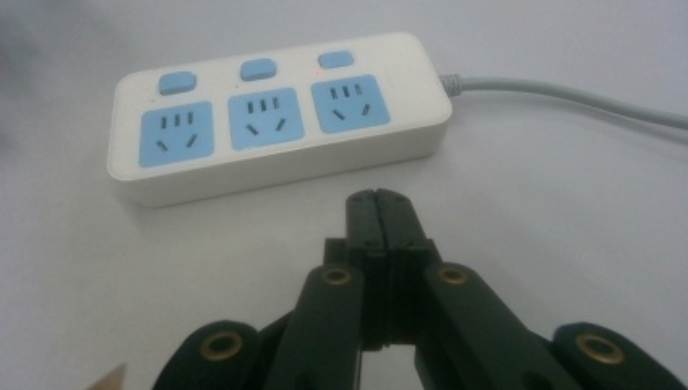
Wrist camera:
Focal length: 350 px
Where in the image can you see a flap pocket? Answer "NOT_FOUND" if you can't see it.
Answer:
NOT_FOUND
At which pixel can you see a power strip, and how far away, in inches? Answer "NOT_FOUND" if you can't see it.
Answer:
(276, 114), 7 in
